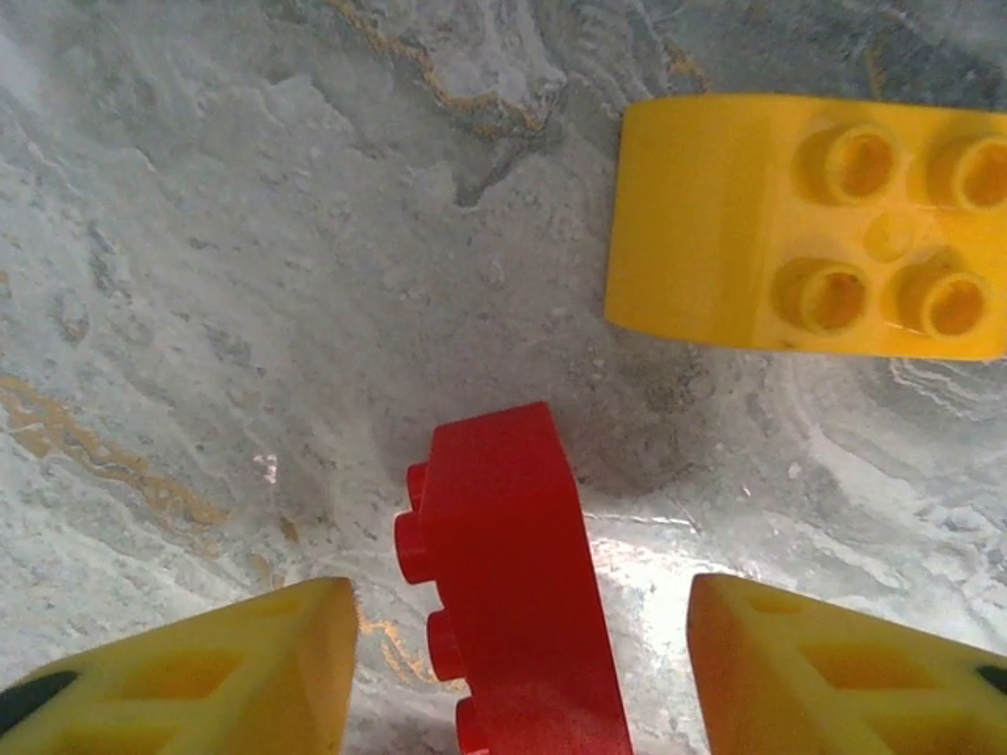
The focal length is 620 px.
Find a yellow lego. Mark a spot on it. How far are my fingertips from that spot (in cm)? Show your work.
Where the fingertips would meet: pixel (519, 610), depth ≈ 9.3 cm
Yellow lego: pixel (789, 224), depth ≈ 7.7 cm
Ahead = object depth − fingertip depth = 7.7 − 9.3 = -1.6 cm
Right of the fingertips ≈ 3.3 cm
Down from the fingertips ≈ -5.4 cm
Straight-line distance = √(ahead² + right² + down²) = √((-1.6)² + 3.3² + (-5.4)²) = 6.5 cm
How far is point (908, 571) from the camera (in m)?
0.12
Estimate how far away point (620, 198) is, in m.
0.09
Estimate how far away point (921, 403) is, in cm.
10.6
